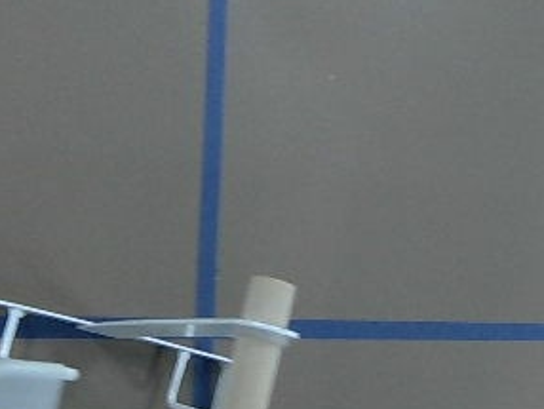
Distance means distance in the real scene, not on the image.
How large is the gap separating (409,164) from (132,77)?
0.519 feet

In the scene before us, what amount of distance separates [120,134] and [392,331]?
6.85 inches

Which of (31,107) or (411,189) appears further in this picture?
(411,189)

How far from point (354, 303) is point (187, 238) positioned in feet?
0.314

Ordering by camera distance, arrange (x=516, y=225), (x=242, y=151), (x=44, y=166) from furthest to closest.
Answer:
(x=516, y=225) → (x=242, y=151) → (x=44, y=166)

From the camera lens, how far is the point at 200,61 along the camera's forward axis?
467mm

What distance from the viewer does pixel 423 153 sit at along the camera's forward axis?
516 millimetres

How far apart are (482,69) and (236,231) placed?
18.8cm

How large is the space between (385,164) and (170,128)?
0.120 m

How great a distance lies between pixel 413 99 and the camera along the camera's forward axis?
0.518 meters

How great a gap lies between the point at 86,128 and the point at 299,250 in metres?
0.119

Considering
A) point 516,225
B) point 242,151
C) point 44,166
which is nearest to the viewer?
point 44,166

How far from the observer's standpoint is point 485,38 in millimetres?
548

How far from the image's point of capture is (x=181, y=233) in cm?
45.2

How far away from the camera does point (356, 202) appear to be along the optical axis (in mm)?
493

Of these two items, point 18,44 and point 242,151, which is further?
point 242,151

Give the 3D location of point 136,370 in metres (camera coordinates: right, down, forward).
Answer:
(-0.062, 0.076, 0.439)

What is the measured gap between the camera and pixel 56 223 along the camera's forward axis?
427mm

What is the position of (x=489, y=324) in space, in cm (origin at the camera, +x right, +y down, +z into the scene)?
(12.4, 6.8, 52.0)

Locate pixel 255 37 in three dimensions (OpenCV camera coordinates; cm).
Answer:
(-0.8, -8.5, 48.0)

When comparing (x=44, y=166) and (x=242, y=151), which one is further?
(x=242, y=151)

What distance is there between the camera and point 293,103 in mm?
484

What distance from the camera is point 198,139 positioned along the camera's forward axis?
1.512 ft
